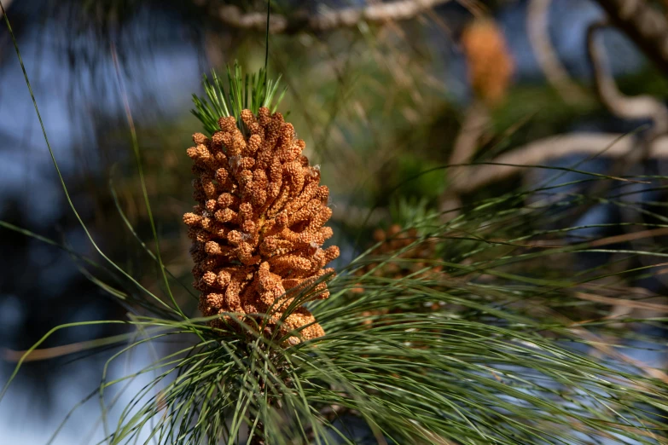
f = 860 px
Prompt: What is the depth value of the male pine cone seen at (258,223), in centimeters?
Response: 33cm.

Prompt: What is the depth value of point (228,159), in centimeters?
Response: 33cm.

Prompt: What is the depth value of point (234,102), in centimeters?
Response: 34cm.

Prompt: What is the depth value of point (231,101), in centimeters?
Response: 35cm.

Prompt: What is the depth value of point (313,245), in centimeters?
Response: 33cm.

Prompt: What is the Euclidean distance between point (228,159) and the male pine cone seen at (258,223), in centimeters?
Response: 3cm.

